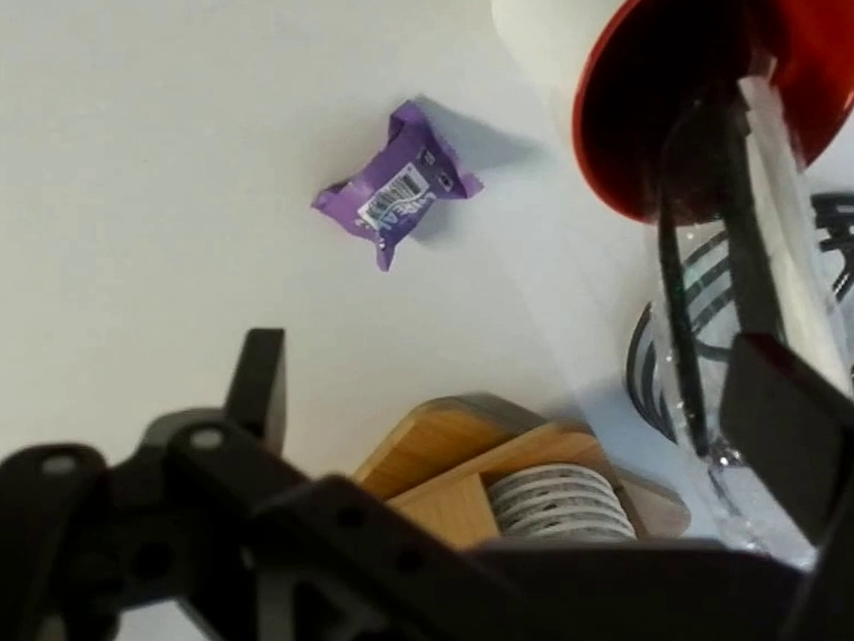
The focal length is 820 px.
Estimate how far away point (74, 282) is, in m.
0.37
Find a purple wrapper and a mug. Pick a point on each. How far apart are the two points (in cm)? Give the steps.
Purple wrapper: pixel (417, 175), depth ≈ 33.5 cm
Mug: pixel (610, 25), depth ≈ 22.3 cm
Difference across the image ≈ 5.2 cm
Depth difference = 33.5 - 22.3 = 11.2 cm
Straight-line distance = √(difference across the image² + depth difference²) = √(5.2² + 11.2²) = 12.3 cm
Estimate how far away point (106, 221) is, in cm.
35.1
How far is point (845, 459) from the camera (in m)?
0.12
